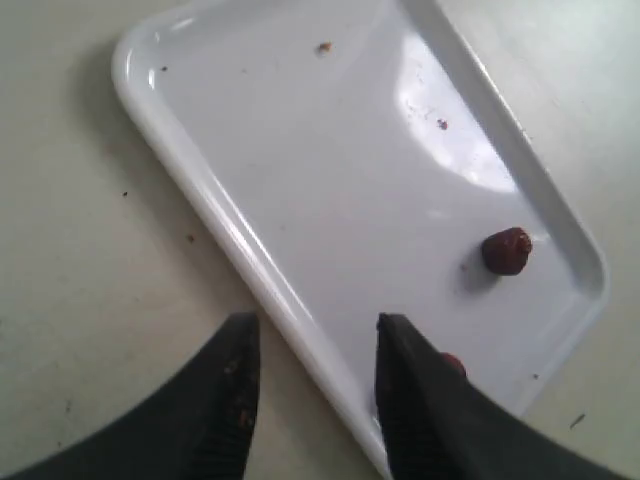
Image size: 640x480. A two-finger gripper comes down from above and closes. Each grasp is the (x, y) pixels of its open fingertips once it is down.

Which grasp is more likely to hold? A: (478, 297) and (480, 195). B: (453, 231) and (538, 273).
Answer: B

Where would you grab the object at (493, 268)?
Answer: [[472, 296], [523, 212]]

